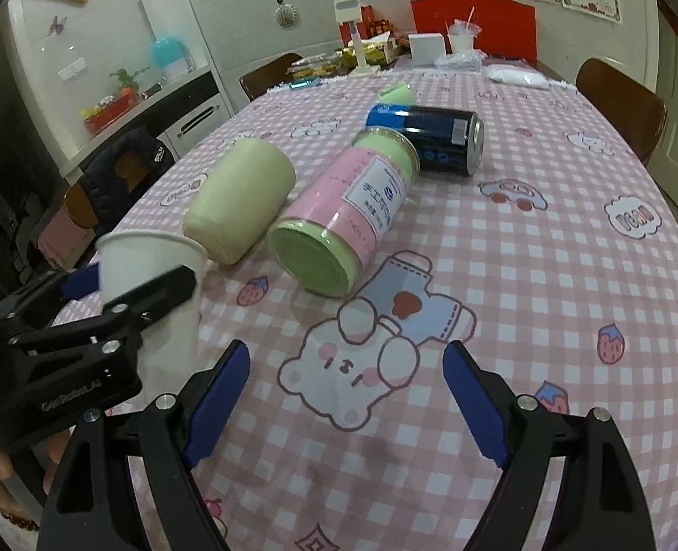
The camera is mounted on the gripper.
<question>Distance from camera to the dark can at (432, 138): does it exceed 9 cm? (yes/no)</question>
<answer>Yes.</answer>
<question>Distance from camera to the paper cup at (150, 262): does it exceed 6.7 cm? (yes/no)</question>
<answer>Yes.</answer>
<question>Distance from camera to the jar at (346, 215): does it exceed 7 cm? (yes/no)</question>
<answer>Yes.</answer>
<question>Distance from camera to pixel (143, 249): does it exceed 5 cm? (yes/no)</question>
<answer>Yes.</answer>
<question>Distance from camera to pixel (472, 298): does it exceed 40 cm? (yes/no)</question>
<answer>No.</answer>
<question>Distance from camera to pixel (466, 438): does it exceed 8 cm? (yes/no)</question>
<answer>Yes.</answer>
